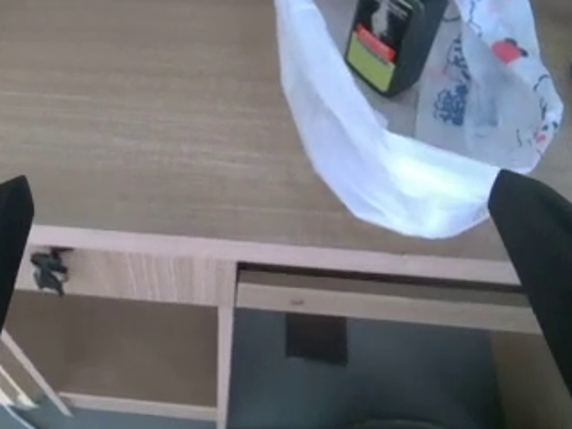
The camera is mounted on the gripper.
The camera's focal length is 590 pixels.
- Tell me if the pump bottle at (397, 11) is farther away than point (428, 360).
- nope
